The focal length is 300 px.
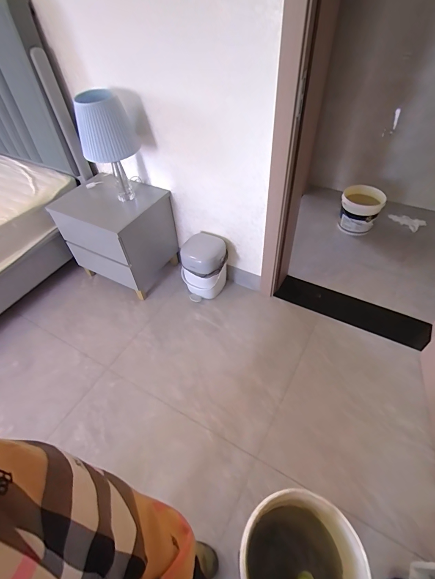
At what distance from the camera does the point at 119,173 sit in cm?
160.0

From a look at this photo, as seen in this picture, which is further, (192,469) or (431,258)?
(431,258)

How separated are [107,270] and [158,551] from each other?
1508 mm

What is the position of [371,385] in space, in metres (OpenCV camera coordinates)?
(0.705, 0.441, 1.358)

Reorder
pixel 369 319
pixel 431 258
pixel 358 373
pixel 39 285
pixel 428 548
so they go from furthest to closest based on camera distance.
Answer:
pixel 431 258, pixel 39 285, pixel 369 319, pixel 358 373, pixel 428 548

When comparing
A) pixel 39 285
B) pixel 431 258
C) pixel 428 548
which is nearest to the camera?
pixel 428 548

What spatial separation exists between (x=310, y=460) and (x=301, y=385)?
0.972ft

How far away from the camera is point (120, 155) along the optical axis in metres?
1.31

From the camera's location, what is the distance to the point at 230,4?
88.3 cm

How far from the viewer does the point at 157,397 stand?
137.4 cm

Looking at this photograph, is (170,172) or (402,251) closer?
(170,172)

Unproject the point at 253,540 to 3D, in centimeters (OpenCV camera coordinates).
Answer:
(11.6, 80.7, 95.0)

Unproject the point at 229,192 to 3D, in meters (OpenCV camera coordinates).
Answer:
(0.060, -0.463, 1.418)

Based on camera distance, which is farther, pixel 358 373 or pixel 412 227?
pixel 412 227

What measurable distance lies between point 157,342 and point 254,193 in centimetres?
89.1

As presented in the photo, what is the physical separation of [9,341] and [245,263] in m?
1.33

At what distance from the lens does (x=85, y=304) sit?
1.69 meters

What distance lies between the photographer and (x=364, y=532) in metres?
1.06

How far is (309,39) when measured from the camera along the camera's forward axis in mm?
863

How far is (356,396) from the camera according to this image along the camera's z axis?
132.2 cm

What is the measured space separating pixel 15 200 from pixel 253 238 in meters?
1.24

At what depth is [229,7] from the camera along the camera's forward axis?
88.5cm

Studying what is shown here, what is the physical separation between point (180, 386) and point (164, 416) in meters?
0.15
